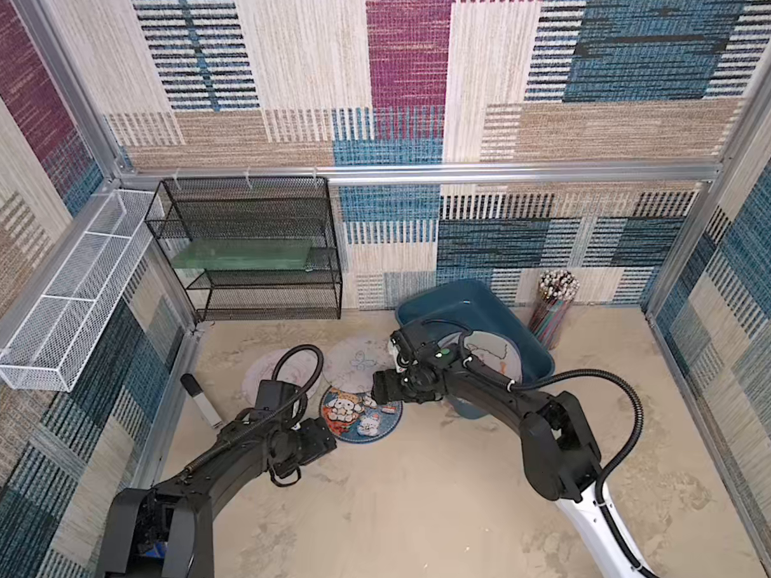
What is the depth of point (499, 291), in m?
1.238
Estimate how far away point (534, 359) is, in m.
1.085
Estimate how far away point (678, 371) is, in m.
1.168
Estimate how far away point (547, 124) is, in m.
0.905
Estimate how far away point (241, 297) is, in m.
1.216
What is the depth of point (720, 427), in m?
1.032
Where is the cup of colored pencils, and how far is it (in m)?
(558, 287), 1.027 m
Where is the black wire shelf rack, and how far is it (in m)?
(246, 251), 1.027 m
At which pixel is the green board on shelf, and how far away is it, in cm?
(203, 255), 100.2 cm
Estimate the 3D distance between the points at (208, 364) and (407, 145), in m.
0.668
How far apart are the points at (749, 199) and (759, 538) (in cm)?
64.6
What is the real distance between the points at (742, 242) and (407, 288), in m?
0.710
